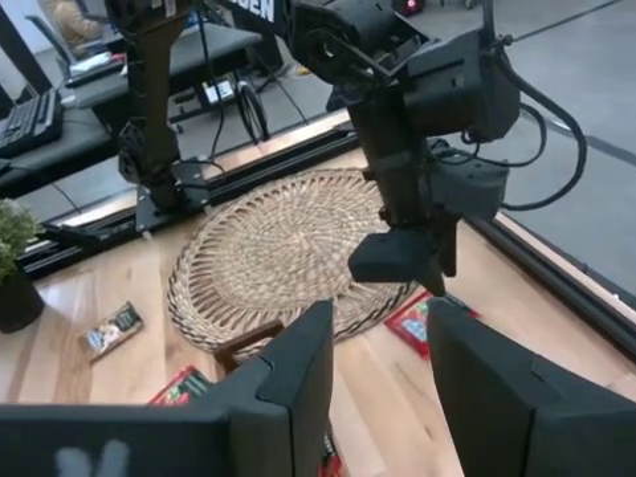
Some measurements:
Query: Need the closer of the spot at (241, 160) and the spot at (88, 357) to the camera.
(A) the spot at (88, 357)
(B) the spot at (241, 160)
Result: (A)
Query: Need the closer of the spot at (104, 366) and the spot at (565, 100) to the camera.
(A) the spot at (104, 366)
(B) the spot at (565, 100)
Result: (A)
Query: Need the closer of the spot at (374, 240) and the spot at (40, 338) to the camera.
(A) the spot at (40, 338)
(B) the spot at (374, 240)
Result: (B)
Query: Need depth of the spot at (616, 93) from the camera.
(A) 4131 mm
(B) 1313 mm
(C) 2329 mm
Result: (C)
